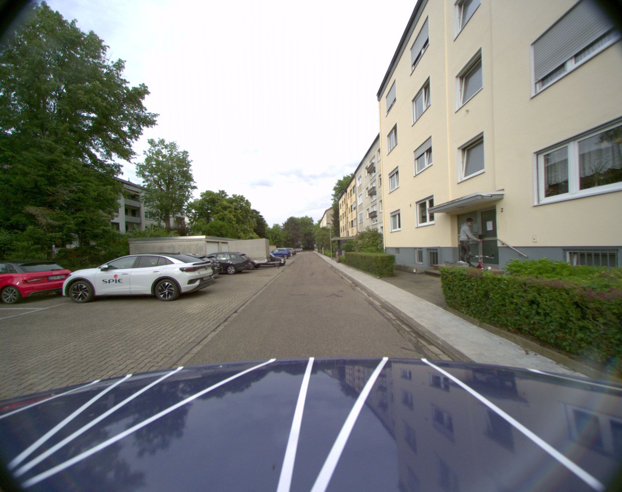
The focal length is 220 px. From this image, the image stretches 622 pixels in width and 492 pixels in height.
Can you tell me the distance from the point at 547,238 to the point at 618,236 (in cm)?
121

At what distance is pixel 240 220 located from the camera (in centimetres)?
4663

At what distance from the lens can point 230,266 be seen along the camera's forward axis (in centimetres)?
1444

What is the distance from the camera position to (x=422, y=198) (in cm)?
1103

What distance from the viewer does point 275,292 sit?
28.4 ft

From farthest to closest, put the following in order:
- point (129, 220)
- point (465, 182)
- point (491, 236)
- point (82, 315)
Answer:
point (129, 220), point (465, 182), point (491, 236), point (82, 315)

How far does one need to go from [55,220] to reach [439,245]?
61.9ft

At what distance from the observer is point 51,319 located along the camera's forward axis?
236 inches

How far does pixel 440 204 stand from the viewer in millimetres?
9549

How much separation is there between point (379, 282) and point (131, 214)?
45.6m

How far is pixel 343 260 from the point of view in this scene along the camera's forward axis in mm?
18895

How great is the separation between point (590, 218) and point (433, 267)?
6.69 metres

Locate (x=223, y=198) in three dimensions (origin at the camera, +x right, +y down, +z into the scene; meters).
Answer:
(-17.86, -10.13, 44.12)

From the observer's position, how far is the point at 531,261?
227 inches

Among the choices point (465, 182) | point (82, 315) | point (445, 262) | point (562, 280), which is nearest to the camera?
point (562, 280)

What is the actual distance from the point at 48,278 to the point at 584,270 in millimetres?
15556

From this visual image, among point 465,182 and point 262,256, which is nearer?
point 465,182

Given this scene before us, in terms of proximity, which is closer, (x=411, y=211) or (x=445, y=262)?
(x=445, y=262)

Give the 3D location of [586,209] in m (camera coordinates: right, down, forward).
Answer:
(5.71, -0.80, 4.54)

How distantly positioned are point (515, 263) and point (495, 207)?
1807mm

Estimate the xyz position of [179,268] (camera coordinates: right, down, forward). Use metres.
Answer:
(-4.38, 0.67, 7.22)

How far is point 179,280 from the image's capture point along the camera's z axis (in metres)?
7.09
